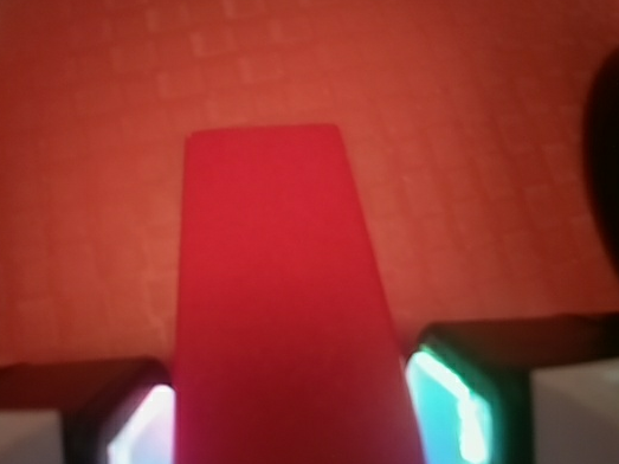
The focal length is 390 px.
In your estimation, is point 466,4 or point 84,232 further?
point 466,4

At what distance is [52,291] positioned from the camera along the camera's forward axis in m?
0.067

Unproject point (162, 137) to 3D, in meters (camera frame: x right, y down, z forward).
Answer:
(-0.029, -0.019, 0.077)

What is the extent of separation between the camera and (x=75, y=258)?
0.069 meters

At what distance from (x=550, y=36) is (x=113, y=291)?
4.59 inches

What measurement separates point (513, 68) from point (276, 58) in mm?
56

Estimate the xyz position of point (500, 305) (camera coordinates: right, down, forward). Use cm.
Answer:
(3.6, 1.4, 7.4)

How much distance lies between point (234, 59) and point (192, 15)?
1.5 centimetres

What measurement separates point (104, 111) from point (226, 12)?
35 mm

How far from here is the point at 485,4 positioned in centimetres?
9.5

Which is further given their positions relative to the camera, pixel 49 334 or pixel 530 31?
pixel 530 31

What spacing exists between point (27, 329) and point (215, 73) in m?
0.063

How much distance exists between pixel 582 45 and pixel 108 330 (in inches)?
5.05

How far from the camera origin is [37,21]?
0.082 m

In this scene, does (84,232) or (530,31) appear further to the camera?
(530,31)

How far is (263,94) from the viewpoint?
0.273ft

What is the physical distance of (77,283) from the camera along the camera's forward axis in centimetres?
6.8

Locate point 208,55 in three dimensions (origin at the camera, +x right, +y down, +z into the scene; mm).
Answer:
(-22, -39, 85)

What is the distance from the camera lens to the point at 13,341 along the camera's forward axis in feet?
0.214

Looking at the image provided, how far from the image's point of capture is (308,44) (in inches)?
3.43

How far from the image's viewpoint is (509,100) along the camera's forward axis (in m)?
0.088
